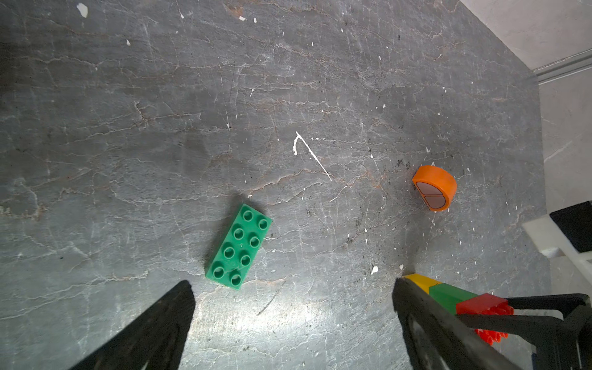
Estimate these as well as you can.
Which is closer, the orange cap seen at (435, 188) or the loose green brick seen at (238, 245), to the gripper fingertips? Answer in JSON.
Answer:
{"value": "loose green brick"}
